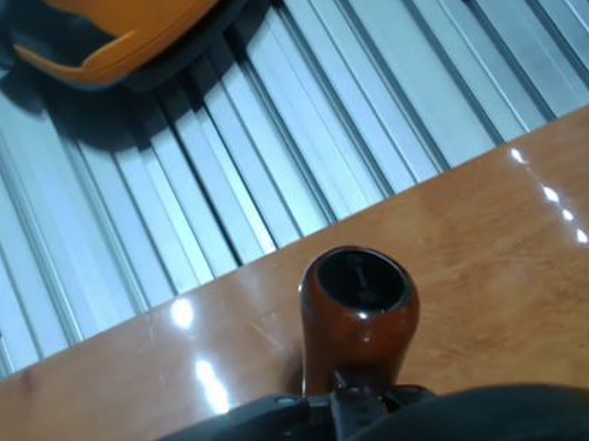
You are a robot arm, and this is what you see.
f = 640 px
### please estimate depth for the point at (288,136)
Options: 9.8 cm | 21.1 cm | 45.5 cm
45.5 cm

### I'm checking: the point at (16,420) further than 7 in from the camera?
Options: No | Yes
Yes

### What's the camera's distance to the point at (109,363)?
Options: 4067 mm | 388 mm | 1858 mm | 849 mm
388 mm

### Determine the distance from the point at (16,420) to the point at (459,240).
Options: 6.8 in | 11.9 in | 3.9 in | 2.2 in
11.9 in

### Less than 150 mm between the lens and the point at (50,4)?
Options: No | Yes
No

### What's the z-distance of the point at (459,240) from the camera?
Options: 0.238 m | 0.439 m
0.439 m

